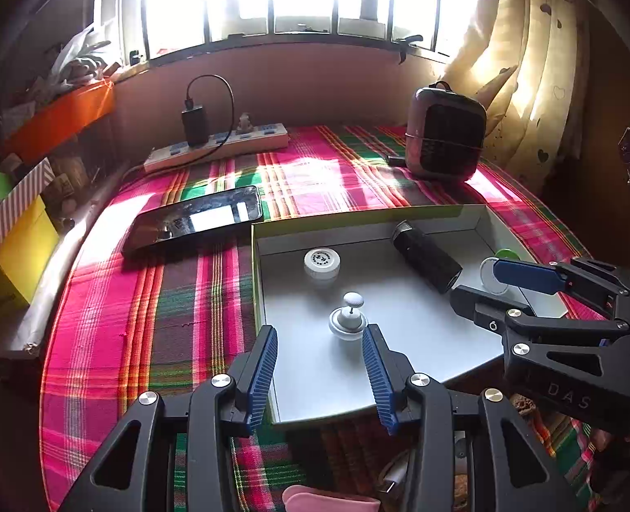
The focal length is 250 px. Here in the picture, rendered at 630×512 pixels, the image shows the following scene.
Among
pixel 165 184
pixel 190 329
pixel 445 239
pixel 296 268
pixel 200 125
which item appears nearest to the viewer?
pixel 190 329

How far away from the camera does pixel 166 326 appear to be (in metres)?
0.17

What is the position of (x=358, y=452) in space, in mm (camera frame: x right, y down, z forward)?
(25, 112, 112)

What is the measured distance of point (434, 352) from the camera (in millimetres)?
154

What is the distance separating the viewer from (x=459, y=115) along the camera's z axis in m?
0.26

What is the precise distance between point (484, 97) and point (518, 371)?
65.0 cm

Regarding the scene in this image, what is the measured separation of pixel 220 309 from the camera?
182 millimetres

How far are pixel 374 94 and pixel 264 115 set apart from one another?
10.44 inches

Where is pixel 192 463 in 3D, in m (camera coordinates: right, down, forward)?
(-0.029, 0.049, 0.039)

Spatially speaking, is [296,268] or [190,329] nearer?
[190,329]

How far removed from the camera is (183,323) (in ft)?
0.56

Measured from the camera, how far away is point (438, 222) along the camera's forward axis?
231mm

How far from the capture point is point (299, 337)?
0.537 feet

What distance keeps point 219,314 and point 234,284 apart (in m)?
0.03

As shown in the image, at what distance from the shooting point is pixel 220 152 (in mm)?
377

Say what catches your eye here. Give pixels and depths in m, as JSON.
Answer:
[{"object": "tray", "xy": [360, 218], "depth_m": 0.212}]

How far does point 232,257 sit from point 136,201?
8.76 inches

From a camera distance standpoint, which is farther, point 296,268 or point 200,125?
point 200,125
